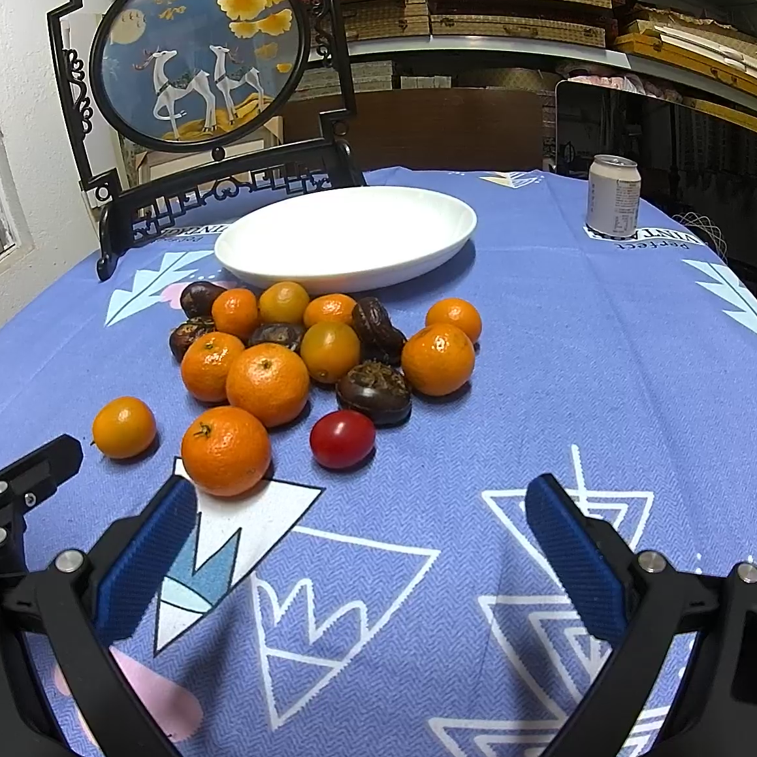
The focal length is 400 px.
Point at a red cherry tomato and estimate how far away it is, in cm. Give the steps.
Location: (343, 437)
Edge pixels: (309, 439), (374, 439)
Size in the image = 374 − 309 = 65 px
True size ≈ 3.1 cm
Distance from the camera = focal length × true size / size in the image = 400 × 3.1 / 65 = 19.1 cm
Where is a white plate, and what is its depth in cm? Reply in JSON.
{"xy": [365, 237], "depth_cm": 40.7}
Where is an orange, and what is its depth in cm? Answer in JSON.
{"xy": [227, 455], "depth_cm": 16.9}
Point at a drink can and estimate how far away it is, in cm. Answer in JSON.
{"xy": [615, 178], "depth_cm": 33.8}
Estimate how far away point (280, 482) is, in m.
0.191
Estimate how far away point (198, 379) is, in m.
0.224
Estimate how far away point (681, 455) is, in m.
0.160
